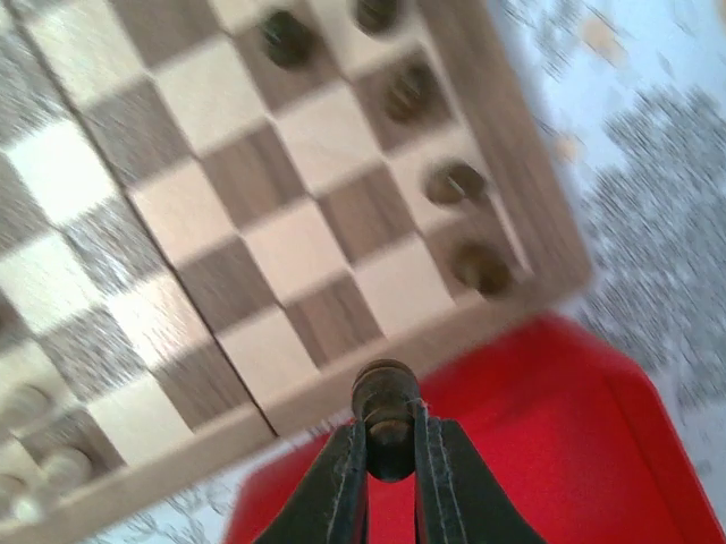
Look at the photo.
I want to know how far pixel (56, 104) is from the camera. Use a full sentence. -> The z-distance from the camera to pixel (56, 104) is 6.7 inches.
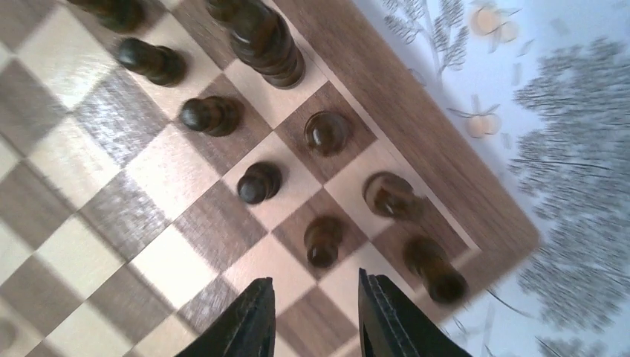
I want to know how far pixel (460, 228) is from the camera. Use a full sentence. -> The z-distance from the camera to pixel (460, 228) is 5.3 inches.
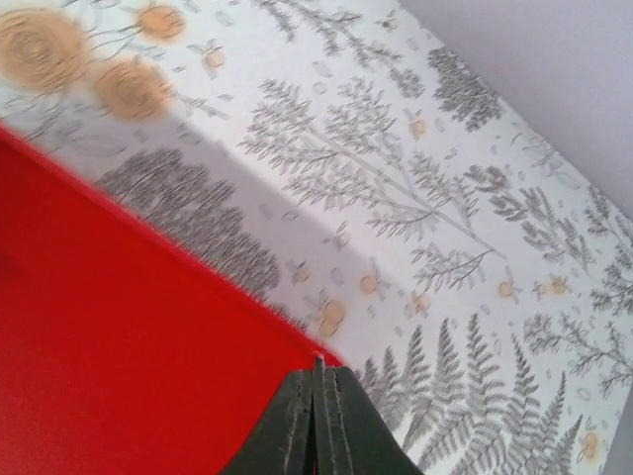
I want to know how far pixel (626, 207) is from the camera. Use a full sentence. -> The z-distance from the camera to pixel (626, 207) is 11.4 inches.
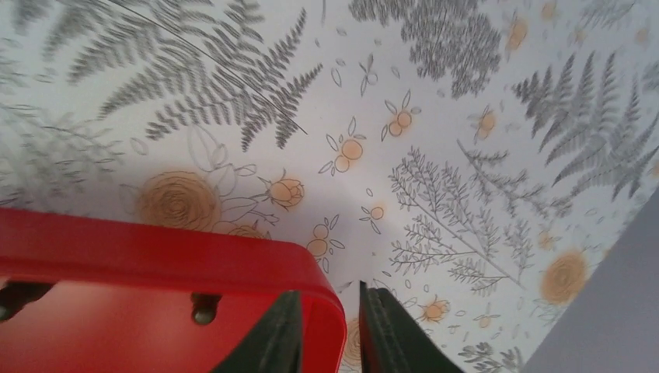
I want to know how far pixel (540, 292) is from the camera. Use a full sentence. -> The z-distance from the camera to pixel (540, 292) is 10.3 inches.
